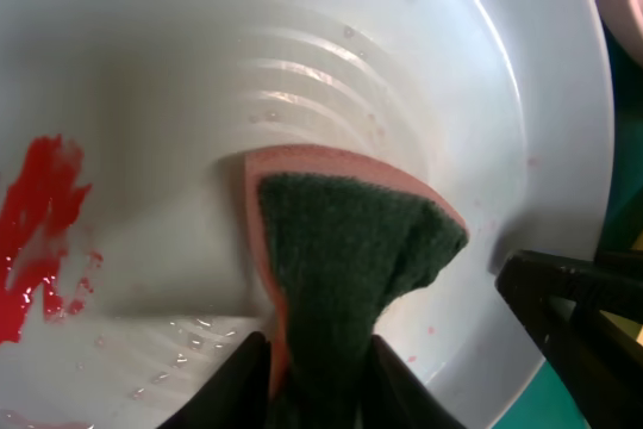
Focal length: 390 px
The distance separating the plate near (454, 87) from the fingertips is 7.8cm.
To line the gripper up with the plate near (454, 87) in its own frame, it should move 3.8cm to the right and 5.8cm up.
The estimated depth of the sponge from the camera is 8.1cm.
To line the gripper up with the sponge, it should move 1.0cm to the right and 3.3cm up.
